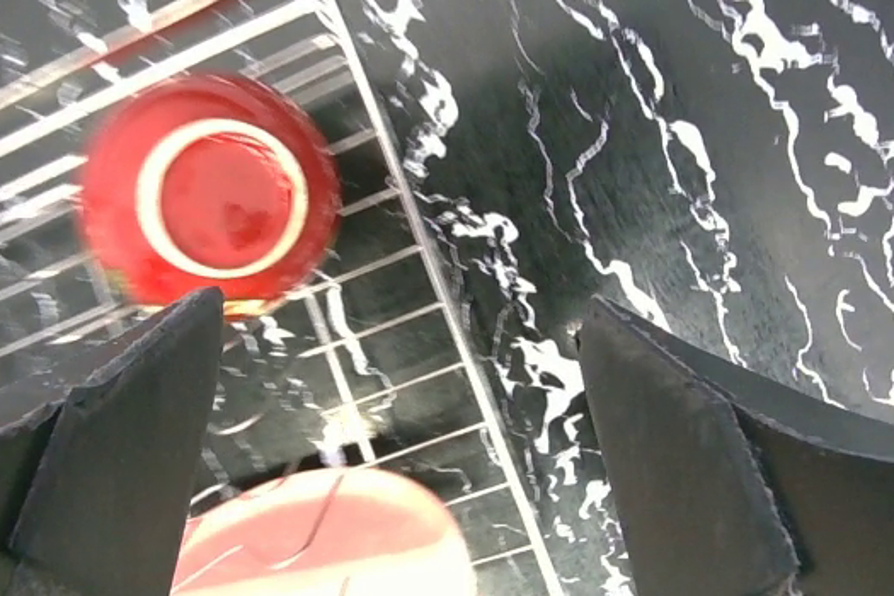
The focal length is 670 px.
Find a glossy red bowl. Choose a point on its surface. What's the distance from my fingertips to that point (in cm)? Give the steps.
Where the fingertips would meet: pixel (395, 312), depth ≈ 14.9 cm
Glossy red bowl: pixel (210, 179), depth ≈ 24.8 cm
Forward = object depth - fingertip depth = 24.8 - 14.9 = 9.9 cm
Right of the fingertips ≈ -7.0 cm
Down from the fingertips ≈ -3.6 cm
Distance = sqrt(forward^2 + right^2 + down^2) = sqrt(9.9^2 + (-7.0)^2 + (-3.6)^2) = 12.6 cm
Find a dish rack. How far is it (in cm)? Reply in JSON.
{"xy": [360, 372], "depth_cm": 35.6}
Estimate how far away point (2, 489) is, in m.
0.069
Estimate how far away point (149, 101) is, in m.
0.260
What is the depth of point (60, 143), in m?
0.396
